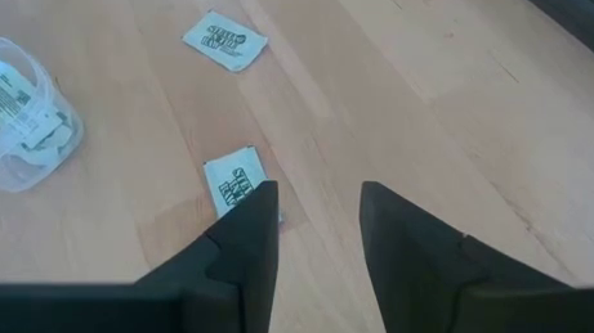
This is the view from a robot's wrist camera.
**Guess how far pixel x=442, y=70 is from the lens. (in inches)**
10.3 in

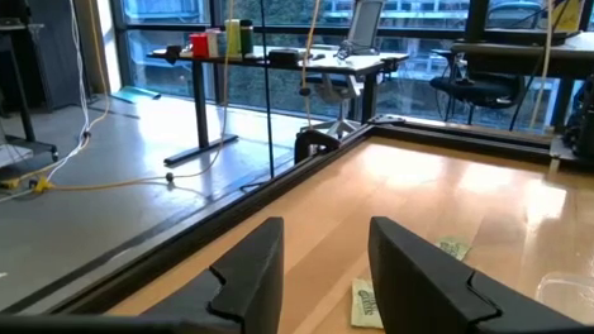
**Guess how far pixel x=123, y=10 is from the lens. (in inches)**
135.6 in

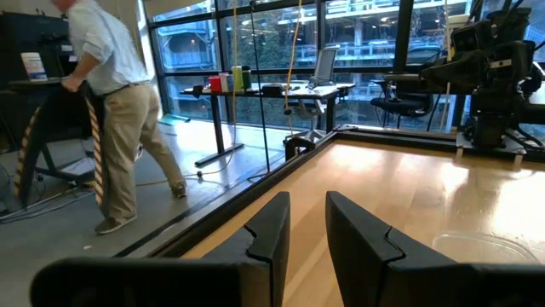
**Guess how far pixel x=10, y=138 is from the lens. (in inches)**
106.1 in

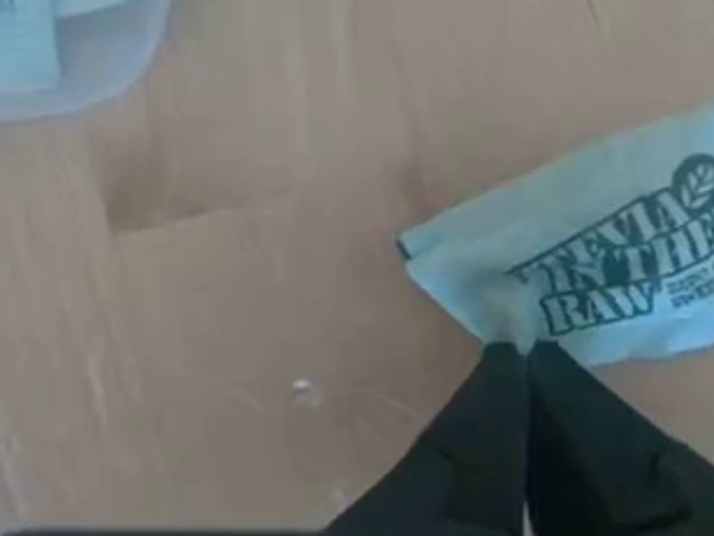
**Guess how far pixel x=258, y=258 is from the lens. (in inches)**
4.4 in

